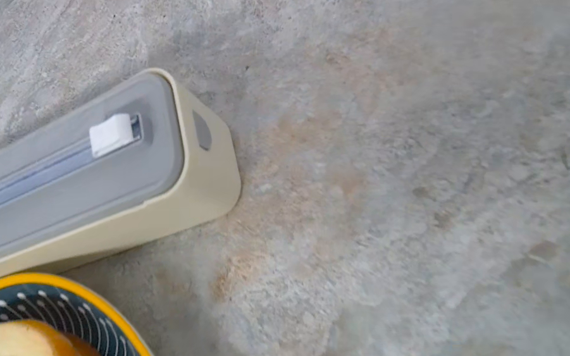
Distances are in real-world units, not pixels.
| Distance (the point at [390, 100], the point at [155, 250]) | 14 cm |
| the point at [421, 296] z distance from camera | 18 cm |
| viewer distance to the point at [390, 100] | 21 cm |
